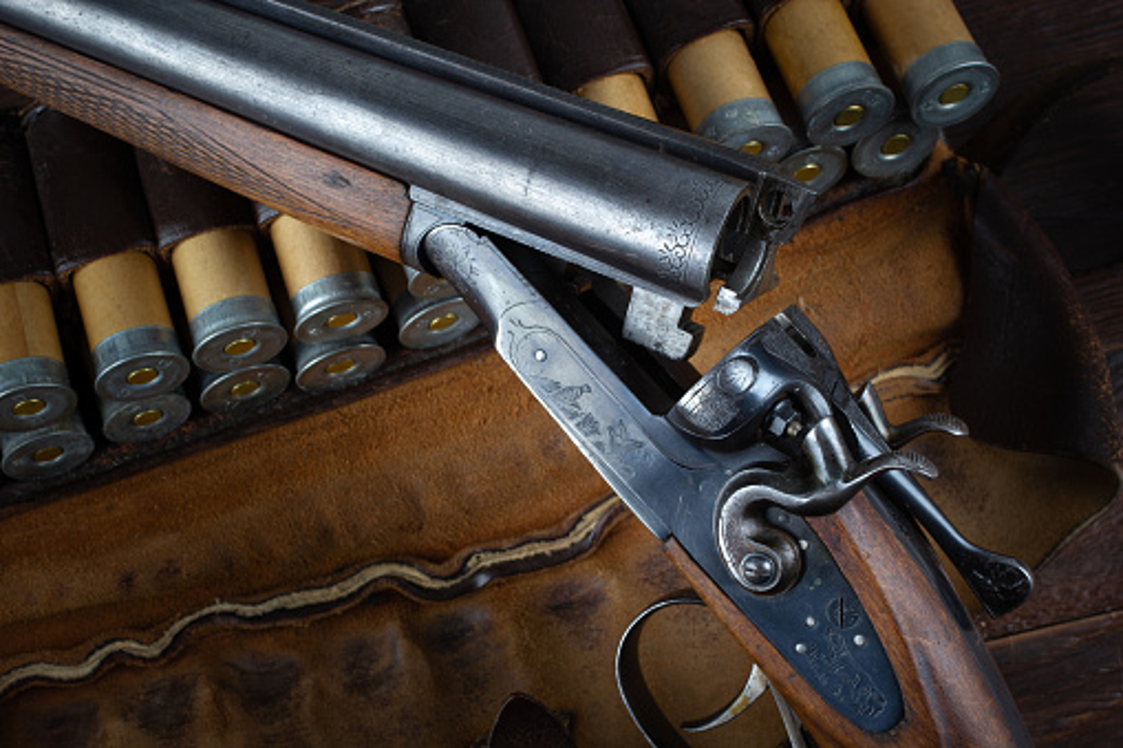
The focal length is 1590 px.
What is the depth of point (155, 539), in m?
0.410
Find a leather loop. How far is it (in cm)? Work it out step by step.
Position in the image: (87, 193)
Edges: (51, 111), (113, 252)
Span in the image = √((113 - 51)² + (252 - 111)²) = 154 px
Actual span ≈ 3.8 cm
Distance = focal length × actual span / span in the image = 1590 × 3.8 / 154 = 39.2 cm
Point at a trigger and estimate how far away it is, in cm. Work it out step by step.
Position in the image: (733, 707)
Edges: (687, 731), (766, 678)
Span in the image = √((766 - 687)² + (731 - 678)²) = 95 px
Actual span ≈ 2.2 cm
Distance = focal length × actual span / span in the image = 1590 × 2.2 / 95 = 36.8 cm
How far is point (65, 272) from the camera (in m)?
0.383
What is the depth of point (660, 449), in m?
0.321
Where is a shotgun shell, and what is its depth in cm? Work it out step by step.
Position in the image: (129, 327)
Edges: (109, 257), (148, 396)
Span in the image = √((148 - 109)² + (396 - 257)²) = 144 px
Actual span ≈ 3.4 cm
Distance = focal length × actual span / span in the image = 1590 × 3.4 / 144 = 37.5 cm
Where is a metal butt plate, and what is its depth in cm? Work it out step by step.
Position in the image: (140, 362)
Edges: (95, 371), (184, 356)
Span in the image = √((184 - 95)² + (371 - 356)²) = 90 px
Actual span ≈ 2.1 cm
Distance = focal length × actual span / span in the image = 1590 × 2.1 / 90 = 37.1 cm
